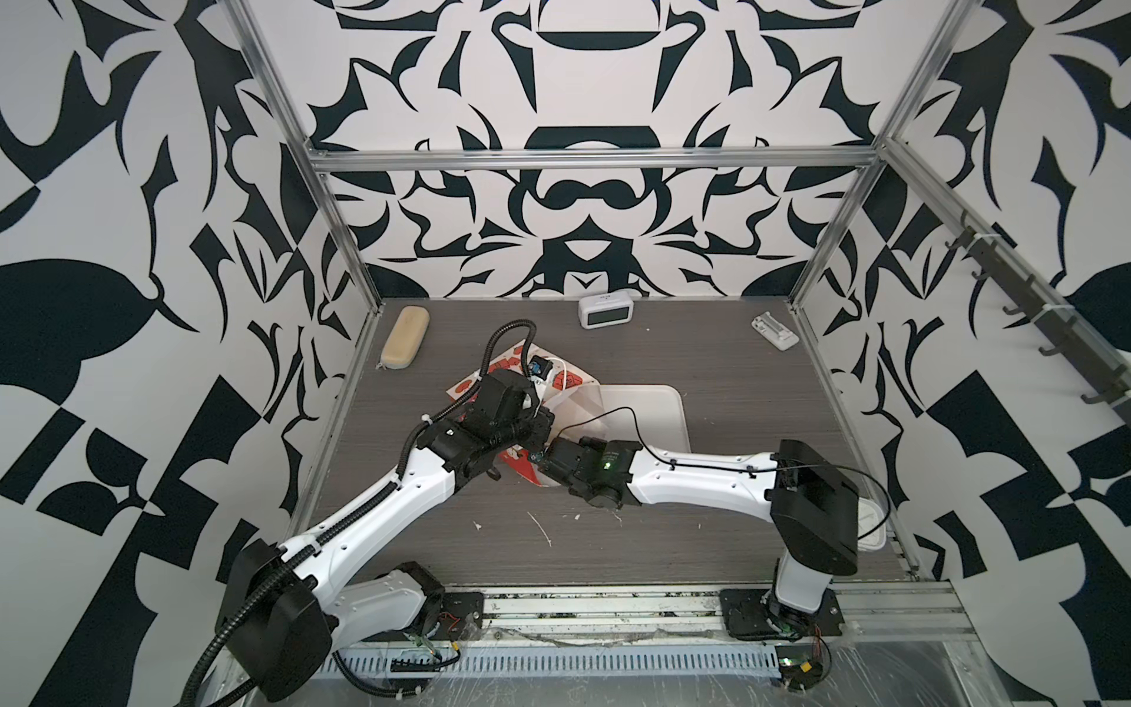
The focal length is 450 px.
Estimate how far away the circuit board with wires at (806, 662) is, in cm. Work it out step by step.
Edge pixels: (778, 674), (833, 651)
True span ≈ 9.4 cm
Span in pixels = √((833 - 778)² + (674 - 651)²) = 60 px
Distance = focal length · true span / span in pixels = 450 · 9.4 / 60 = 70.5 cm
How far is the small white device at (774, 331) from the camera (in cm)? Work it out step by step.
Edge pixels: (755, 315), (792, 347)
True span ≈ 12.0 cm
Span in pixels = √((792 - 755)² + (347 - 315)²) = 49 px
Distance = focal length · true span / span in pixels = 450 · 12.0 / 49 = 110.2 cm
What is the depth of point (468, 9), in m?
0.761
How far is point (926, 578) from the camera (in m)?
0.832
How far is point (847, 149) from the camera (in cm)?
94.9
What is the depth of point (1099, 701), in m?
0.568
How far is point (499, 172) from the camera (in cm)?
100.0
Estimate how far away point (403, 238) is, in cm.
112.1
